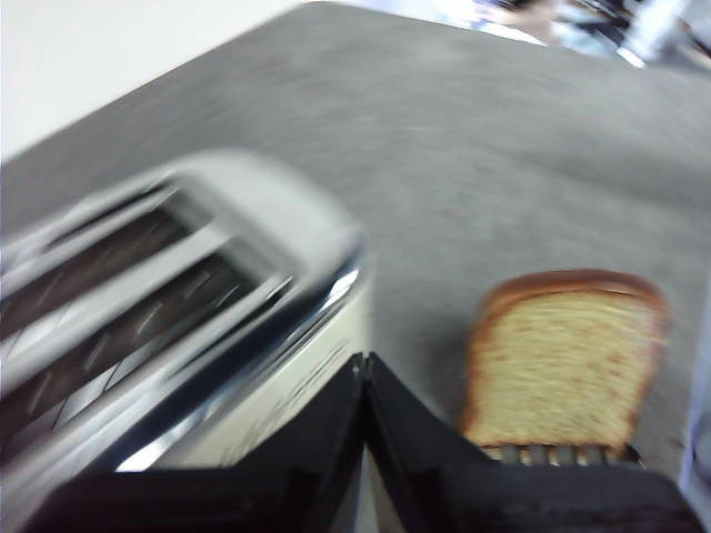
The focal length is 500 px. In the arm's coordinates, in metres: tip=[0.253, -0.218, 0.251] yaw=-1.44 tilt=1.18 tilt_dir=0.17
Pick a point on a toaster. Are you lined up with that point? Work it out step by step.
Toaster: pixel (167, 301)
Going straight down, the gripper lands: below the image
Offset right in the image ≈ -0.090 m
Offset up in the image ≈ 0.072 m
Image right, in the arm's axes = (cos(yaw), sin(yaw)) = (cos(-1.44), sin(-1.44)) = (0.130, -0.991)
Image up, in the arm's axes = (-sin(yaw), cos(yaw)) = (0.991, 0.130)
Move = offset right × image right + offset up × image up = -0.090 × (0.130, -0.991) + 0.072 × (0.991, 0.130) = (0.060, 0.099) m
Target = tip + move = (0.253, -0.218) + (0.060, 0.099) = (0.313, -0.119) m
Length of the move = √(0.060² + 0.099²) = 0.116 m
Lined up (within 0.02 m)? 0.116 ≥ 0.02, so no
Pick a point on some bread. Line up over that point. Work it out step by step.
Bread: pixel (566, 361)
Going straight down, the gripper lands: below the image
Offset right in the image ≈ 0.106 m
Offset up in the image ≈ 0.104 m
Image right, in the arm's axes = (cos(yaw), sin(yaw)) = (cos(-1.44), sin(-1.44)) = (0.130, -0.991)
Image up, in the arm's axes = (-sin(yaw), cos(yaw)) = (0.991, 0.130)
Move = offset right × image right + offset up × image up = 0.106 × (0.130, -0.991) + 0.104 × (0.991, 0.130) = (0.117, -0.092) m
Target = tip + move = (0.253, -0.218) + (0.117, -0.092) = (0.370, -0.310) m
Length of the move = √(0.117² + (-0.092)²) = 0.149 m
Lined up to begin with (within 0.02 m)? 0.149 ≥ 0.02, so no
